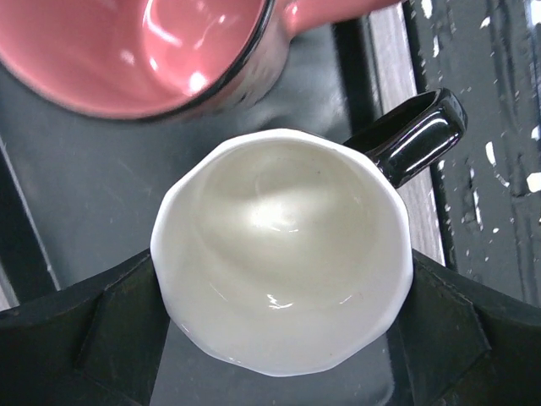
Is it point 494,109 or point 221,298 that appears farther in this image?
point 494,109

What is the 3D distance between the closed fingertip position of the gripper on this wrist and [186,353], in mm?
155

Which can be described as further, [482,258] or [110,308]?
[482,258]

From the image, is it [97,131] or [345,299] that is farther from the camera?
[97,131]

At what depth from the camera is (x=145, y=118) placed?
103 millimetres

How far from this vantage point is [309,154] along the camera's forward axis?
0.116m

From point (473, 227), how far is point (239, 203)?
16.9cm

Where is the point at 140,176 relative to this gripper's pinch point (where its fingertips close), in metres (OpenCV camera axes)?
(-0.085, -0.035, 0.081)

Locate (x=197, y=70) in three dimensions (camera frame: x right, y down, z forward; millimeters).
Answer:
(-41, -74, 207)

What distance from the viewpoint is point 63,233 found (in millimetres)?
243

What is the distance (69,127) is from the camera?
0.226m

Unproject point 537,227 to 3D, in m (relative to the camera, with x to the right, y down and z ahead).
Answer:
(0.166, 0.015, 0.217)

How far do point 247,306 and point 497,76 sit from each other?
0.620 ft

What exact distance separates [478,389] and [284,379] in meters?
0.205

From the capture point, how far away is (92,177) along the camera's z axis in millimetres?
233

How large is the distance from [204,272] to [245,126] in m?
0.117

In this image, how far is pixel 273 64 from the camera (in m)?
0.187

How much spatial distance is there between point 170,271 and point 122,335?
2.3 cm

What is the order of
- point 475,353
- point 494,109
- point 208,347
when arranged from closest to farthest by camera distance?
point 475,353 → point 208,347 → point 494,109

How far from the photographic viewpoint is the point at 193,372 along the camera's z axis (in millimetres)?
263

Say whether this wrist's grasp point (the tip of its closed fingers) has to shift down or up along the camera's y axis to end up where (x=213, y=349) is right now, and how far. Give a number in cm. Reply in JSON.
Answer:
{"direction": "down", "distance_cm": 2.6}

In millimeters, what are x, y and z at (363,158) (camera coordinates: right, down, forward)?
(27, -13, 103)

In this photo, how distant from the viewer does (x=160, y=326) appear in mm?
127

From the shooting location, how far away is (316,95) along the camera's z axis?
0.689 feet

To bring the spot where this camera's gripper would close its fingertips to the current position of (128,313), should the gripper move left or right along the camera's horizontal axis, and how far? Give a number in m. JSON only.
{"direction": "left", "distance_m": 0.044}

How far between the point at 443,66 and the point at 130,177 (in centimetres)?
19.6

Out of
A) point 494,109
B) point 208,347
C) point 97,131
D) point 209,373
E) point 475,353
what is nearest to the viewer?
point 475,353
